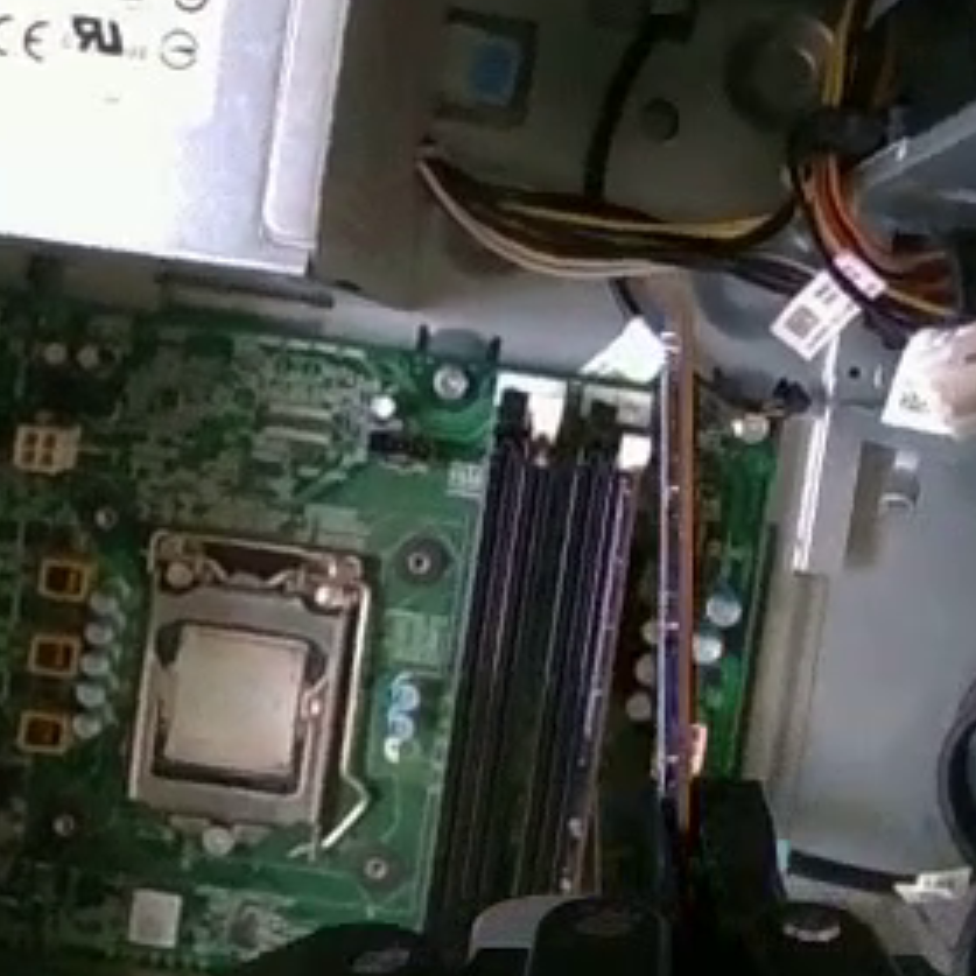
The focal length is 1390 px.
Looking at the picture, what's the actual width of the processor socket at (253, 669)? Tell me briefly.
roughly 5.0 cm
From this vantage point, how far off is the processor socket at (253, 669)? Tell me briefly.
About 32.6 cm.
